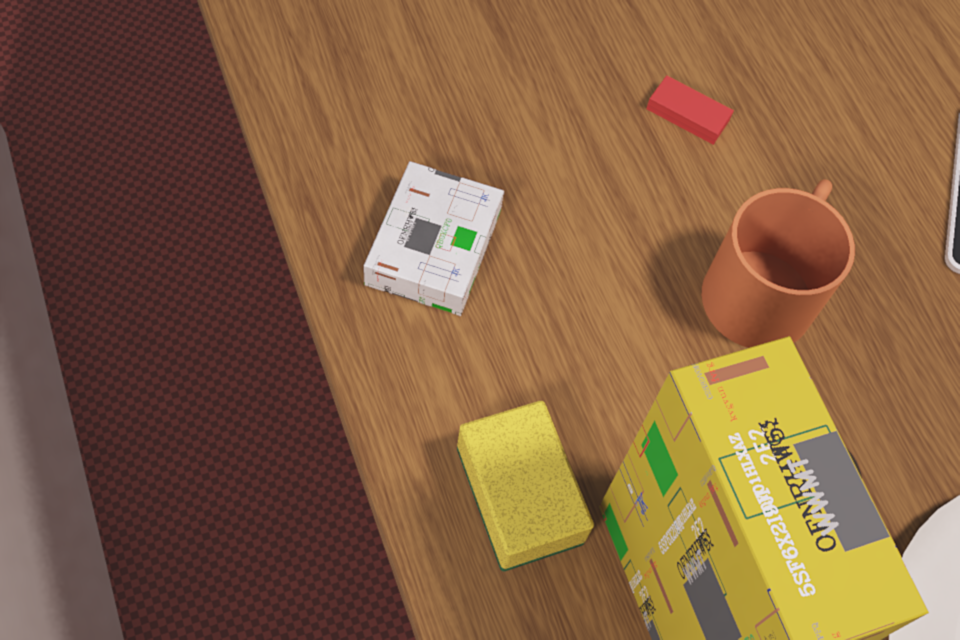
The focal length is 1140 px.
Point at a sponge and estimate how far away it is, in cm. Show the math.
Position in the image: (523, 485)
Endpoints: (498, 413), (550, 555)
Span in the image = √((550 - 498)² + (555 - 413)²) = 151 px
Physical span ≈ 9.0 cm
Distance = focal length × physical span / span in the image = 1140 × 9.0 / 151 = 67.9 cm
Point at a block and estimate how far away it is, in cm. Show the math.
Position in the image: (689, 109)
Endpoints: (655, 91), (723, 127)
Span in the image = √((723 - 655)² + (127 - 91)²) = 77 px
Physical span ≈ 5.7 cm
Distance = focal length × physical span / span in the image = 1140 × 5.7 / 77 = 84.4 cm
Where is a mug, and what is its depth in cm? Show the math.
Position in the image: (784, 256)
Endpoints: (725, 336), (831, 188)
Span in the image = √((831 - 725)² + (336 - 188)²) = 182 px
Physical span ≈ 11.9 cm
Distance = focal length × physical span / span in the image = 1140 × 11.9 / 182 = 74.5 cm
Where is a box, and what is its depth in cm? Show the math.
Position in the image: (433, 238)
Endpoints: (409, 298), (455, 176)
Span in the image = √((455 - 409)² + (298 - 176)²) = 130 px
Physical span ≈ 9.2 cm
Distance = focal length × physical span / span in the image = 1140 × 9.2 / 130 = 80.7 cm
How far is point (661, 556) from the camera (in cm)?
61.8
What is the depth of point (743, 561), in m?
0.507
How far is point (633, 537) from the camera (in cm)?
65.9
